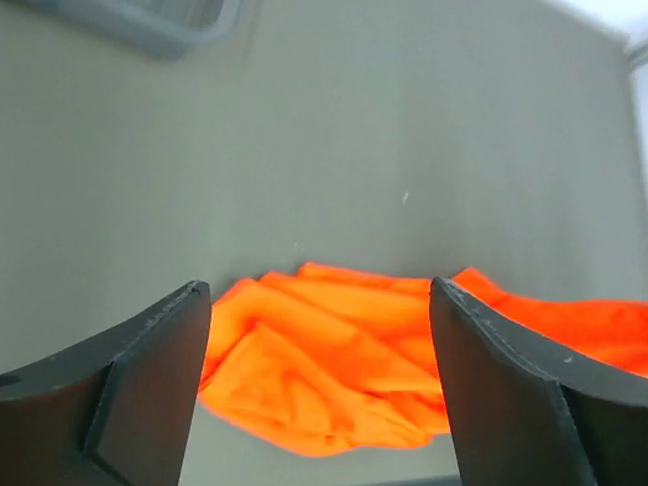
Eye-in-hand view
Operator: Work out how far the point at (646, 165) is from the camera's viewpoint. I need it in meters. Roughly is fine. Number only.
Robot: 0.81
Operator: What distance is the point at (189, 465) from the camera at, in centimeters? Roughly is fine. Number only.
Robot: 40
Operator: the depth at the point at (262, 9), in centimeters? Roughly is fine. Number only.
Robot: 50
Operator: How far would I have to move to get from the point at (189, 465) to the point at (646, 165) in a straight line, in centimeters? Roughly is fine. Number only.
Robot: 84
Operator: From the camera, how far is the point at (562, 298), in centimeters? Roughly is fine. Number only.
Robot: 64
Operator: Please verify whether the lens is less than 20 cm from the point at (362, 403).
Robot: no
